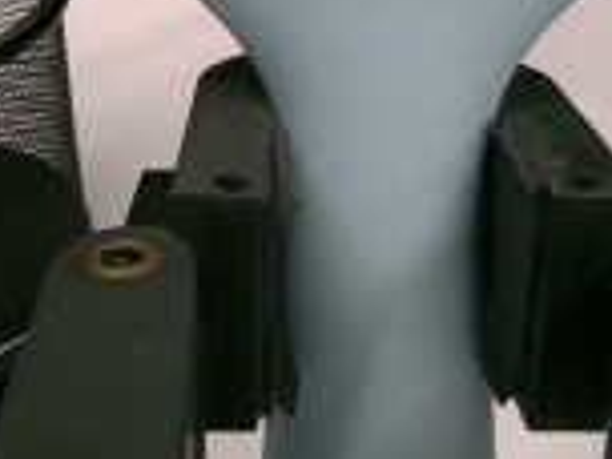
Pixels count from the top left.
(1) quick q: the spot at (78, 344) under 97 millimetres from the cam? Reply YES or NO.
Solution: YES
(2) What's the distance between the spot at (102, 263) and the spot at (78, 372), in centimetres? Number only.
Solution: 1.3
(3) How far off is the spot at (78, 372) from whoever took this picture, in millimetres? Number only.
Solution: 61
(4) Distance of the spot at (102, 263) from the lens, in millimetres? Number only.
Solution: 72
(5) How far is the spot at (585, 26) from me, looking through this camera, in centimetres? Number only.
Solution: 38.6
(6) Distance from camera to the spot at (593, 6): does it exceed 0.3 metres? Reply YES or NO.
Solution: YES
